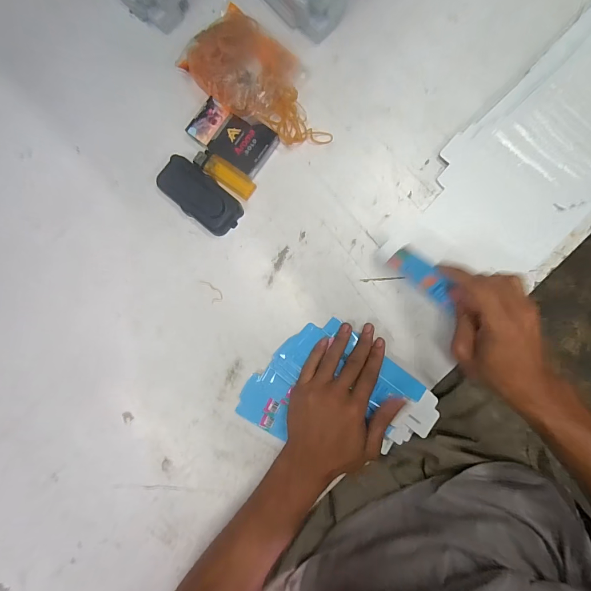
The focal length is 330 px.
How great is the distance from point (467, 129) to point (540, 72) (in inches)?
3.93

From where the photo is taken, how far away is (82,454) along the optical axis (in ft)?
1.348

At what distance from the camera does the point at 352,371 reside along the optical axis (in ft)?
1.164

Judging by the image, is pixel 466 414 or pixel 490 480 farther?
pixel 466 414

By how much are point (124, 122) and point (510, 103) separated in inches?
18.28

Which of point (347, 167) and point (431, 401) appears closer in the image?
point (431, 401)

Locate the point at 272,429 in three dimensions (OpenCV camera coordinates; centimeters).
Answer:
(-2.7, 15.8, 38.8)

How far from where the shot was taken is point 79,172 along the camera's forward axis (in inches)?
16.24

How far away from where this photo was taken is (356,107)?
0.402 m

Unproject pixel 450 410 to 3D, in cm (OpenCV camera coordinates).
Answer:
(20.1, 15.0, 42.6)

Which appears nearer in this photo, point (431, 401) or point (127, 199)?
point (431, 401)

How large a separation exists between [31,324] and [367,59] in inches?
21.16

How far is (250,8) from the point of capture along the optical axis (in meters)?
0.414

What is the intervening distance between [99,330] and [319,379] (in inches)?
11.09

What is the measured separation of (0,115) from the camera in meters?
0.420

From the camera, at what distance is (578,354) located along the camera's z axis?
3.281 feet

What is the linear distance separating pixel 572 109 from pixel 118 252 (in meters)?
0.547

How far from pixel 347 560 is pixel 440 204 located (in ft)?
1.417

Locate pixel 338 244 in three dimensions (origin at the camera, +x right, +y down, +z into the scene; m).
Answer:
(0.052, -0.061, 0.396)

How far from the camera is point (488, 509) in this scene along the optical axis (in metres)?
0.362

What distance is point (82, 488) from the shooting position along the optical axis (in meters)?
0.410
